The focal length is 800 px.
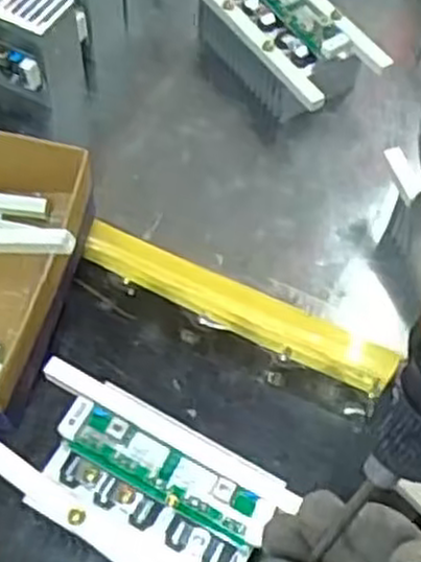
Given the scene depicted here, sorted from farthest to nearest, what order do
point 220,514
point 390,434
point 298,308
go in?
point 298,308 > point 220,514 > point 390,434

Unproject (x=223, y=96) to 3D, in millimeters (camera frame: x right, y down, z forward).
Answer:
(11, -158, 682)

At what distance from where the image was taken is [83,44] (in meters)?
0.627

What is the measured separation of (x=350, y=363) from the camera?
0.536 metres

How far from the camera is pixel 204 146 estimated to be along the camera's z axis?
627 millimetres

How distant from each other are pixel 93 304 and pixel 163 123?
0.582ft

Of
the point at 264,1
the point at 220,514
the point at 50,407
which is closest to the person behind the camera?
the point at 220,514

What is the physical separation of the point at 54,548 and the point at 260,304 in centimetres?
20.4

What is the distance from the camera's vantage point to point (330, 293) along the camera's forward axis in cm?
56.5

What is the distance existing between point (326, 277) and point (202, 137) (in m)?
0.154

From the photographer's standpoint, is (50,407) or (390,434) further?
(50,407)

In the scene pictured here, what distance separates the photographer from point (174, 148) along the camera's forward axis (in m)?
0.628

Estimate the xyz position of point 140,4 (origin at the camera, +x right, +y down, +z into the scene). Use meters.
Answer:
(-0.060, -0.239, 0.684)

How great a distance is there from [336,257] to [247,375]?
119 mm

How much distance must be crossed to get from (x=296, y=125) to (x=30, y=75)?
0.698ft

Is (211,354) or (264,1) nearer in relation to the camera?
(211,354)

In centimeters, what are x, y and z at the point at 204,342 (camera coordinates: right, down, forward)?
(-0.4, 4.0, 53.5)

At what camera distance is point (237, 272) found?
568mm

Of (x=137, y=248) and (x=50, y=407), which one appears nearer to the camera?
(x=50, y=407)

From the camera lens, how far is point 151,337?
53.5 centimetres

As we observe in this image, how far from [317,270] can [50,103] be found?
0.817 feet

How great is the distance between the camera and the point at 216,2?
63.5 cm

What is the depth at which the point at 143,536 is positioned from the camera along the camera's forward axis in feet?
1.408
